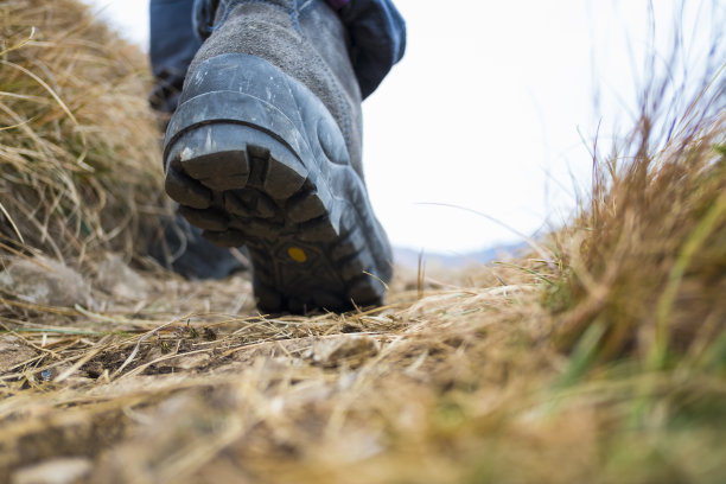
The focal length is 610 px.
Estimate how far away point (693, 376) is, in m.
0.245
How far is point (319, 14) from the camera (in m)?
0.472
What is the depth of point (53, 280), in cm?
50.6
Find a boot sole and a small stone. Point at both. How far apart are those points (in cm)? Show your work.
Boot sole: at (279, 195), depth: about 39.8 cm
Small stone: at (120, 279), depth: about 62.4 cm
Gap in the image plane: about 20.4 cm
Depth gap = 62.4 - 39.8 = 22.6 cm
Total distance = sqrt(gap in the image plane^2 + depth gap^2) = sqrt(20.4^2 + 22.6^2) = 30.4 cm
